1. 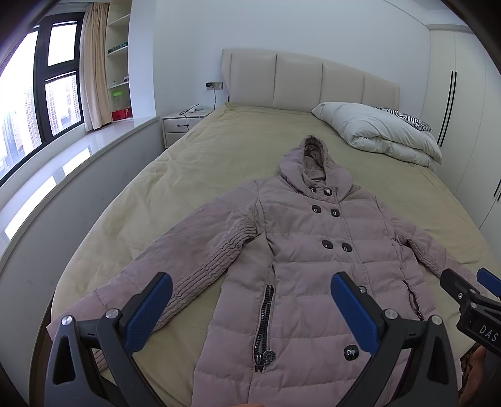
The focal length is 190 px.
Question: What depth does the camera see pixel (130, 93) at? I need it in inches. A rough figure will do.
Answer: approx. 55 inches

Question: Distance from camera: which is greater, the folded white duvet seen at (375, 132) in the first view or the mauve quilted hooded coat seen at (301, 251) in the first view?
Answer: the folded white duvet

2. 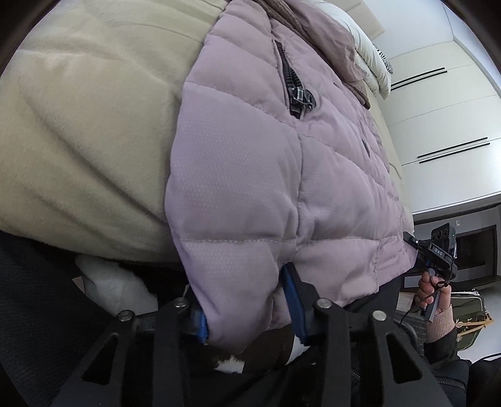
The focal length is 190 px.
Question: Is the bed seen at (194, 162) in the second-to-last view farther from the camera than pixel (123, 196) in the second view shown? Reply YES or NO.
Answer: YES

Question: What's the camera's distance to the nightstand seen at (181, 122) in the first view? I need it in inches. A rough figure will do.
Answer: approx. 62 inches

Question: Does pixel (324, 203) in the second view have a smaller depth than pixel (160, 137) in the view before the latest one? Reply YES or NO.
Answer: YES

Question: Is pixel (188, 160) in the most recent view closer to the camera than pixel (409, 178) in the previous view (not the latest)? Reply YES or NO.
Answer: YES

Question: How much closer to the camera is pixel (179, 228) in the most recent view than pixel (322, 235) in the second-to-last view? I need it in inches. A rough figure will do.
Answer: 11 inches

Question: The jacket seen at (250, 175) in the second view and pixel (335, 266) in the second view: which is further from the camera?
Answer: pixel (335, 266) in the second view

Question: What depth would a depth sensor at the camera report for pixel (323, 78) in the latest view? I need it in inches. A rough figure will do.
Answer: approx. 7 inches

